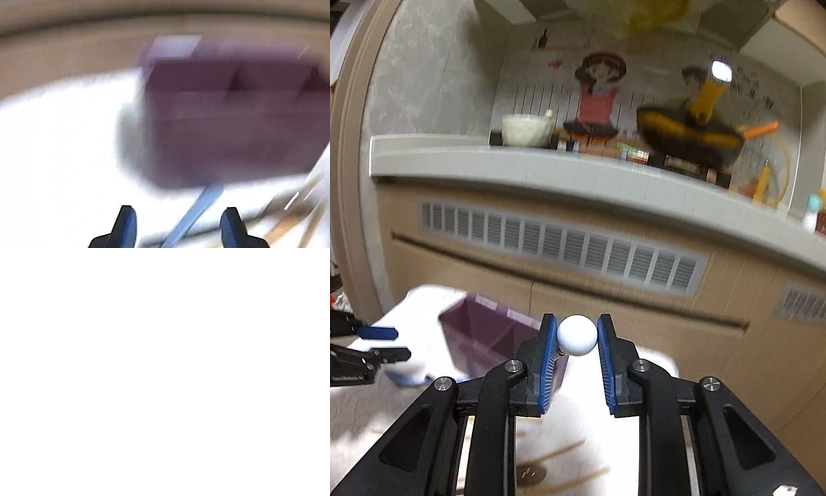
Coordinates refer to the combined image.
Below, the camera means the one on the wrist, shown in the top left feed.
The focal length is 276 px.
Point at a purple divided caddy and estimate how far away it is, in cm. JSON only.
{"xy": [243, 124], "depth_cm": 19.5}
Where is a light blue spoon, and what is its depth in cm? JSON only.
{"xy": [176, 235], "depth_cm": 22.5}
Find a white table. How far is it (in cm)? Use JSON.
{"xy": [32, 177], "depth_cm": 25.1}
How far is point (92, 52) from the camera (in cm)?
31.2
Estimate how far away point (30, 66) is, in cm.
29.4
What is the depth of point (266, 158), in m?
0.234
